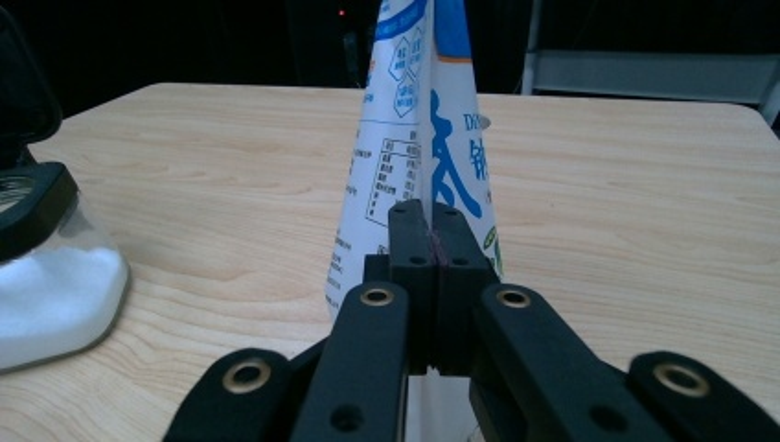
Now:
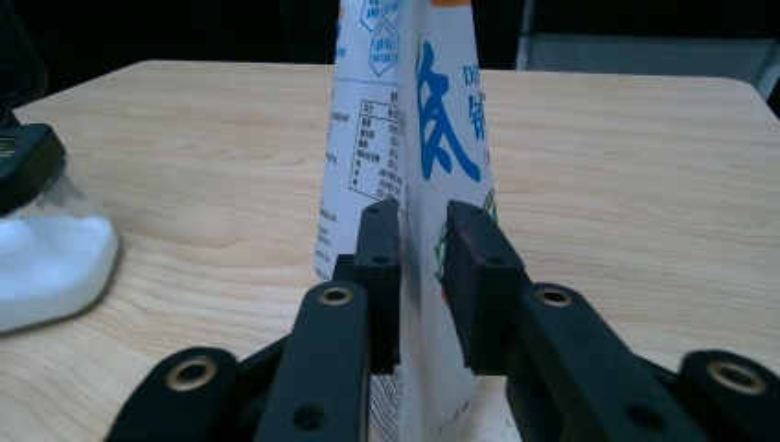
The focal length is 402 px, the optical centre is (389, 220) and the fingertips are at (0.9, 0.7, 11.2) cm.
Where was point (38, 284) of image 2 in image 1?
[48, 320]
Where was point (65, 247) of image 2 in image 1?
[75, 282]
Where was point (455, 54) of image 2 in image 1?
[457, 103]
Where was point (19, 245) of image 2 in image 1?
[31, 281]
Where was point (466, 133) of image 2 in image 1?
[467, 172]
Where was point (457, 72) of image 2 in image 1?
[459, 119]
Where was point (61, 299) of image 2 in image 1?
[70, 334]
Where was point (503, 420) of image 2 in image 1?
out of view
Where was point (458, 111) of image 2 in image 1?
[461, 152]
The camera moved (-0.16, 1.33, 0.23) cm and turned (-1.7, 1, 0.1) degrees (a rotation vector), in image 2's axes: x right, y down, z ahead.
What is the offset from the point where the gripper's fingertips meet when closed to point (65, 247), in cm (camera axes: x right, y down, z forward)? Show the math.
Match in image 1: (75, 282)
Lens distortion: small
With the camera's turn undone = (75, 282) rotated by (1.7, -1, -0.1) degrees = (65, 271)
Shift in y = 271 - 247 = 24 px
Pixels from centre = 271 - 220 = 51 px
Depth = (focal length × move down - pixels from centre × move ahead) / shift = (402 × 1.33 - 51 × 0.23) / 24 = (534.66 - 11.73) / 24 = 522.93 / 24 = 21.8 cm
Right of the camera ≈ -17.8 cm
Down from the camera ≈ 1.5 cm
Offset = (right, down, depth) - fingertips = (-17.8, 1.5, 21.8) - (0.9, 0.7, 11.2) = (-18.7, 0.8, 10.6) cm
Between the fingers? no
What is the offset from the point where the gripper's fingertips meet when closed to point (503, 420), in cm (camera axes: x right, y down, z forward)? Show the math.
Match in image 1: out of view, so can't triangulate
Estimated depth ≈ 14.7 cm
Right of the camera = (x - centre x) × depth / focal length = (503 - 389) × 14.7 / 402 = 4.2 cm
Down from the camera = (y - centre y) × depth / focal length = (420 - 220) × 14.7 / 402 = 7.3 cm
Offset = (right, down, depth) - fingertips = (4.2, 7.3, 14.7) - (0.9, 0.7, 11.2) = (3.3, 6.6, 3.5) cm
Between the fingers? no
